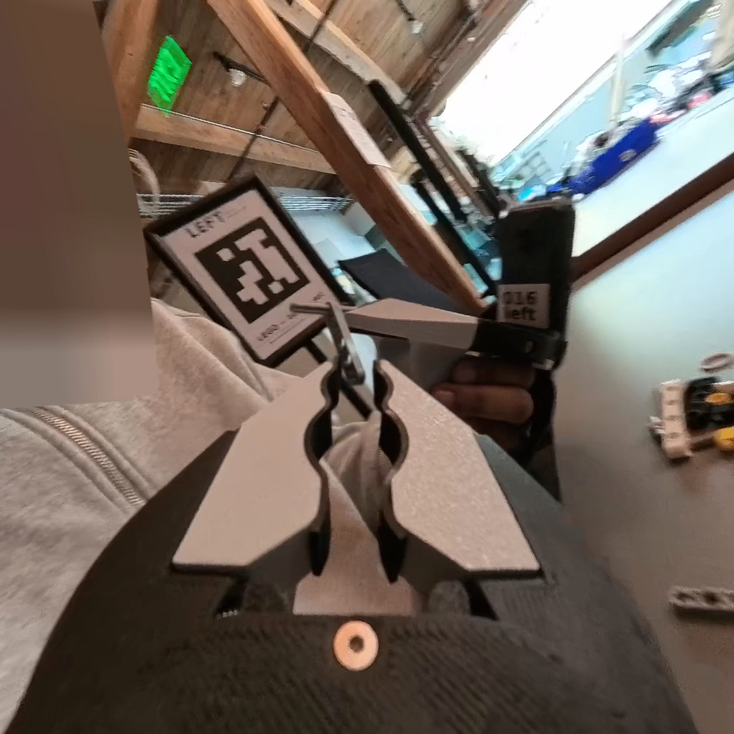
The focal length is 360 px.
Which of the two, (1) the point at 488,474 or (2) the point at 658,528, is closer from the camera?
(1) the point at 488,474

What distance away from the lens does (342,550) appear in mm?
224

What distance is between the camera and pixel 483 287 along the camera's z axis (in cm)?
314.7

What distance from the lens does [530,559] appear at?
63 millimetres

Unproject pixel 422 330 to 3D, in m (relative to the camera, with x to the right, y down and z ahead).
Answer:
(0.025, -0.016, 0.169)

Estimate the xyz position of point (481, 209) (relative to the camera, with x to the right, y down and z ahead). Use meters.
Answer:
(0.443, -0.601, 1.481)

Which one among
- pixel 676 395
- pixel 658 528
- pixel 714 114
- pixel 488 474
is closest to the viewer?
pixel 488 474

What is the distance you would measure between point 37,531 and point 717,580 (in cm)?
29.3

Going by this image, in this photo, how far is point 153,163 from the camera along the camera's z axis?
135.95 inches

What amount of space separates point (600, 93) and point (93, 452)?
20.665 ft

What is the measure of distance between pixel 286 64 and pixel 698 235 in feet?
6.595

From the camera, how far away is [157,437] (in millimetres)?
237

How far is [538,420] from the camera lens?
230 millimetres

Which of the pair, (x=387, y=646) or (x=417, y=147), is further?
(x=417, y=147)

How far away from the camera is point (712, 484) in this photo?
16.6 cm

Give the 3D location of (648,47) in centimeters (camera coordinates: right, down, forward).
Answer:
(322.9, -363.9, 458.5)

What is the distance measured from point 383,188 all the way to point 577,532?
1.979 meters

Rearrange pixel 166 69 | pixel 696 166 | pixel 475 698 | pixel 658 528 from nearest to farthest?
pixel 475 698, pixel 658 528, pixel 696 166, pixel 166 69

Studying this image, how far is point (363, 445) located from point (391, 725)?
0.285 meters

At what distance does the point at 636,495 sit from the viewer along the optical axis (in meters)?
0.187

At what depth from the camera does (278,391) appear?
365 millimetres

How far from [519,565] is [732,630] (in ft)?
0.392

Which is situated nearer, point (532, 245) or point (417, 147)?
point (532, 245)
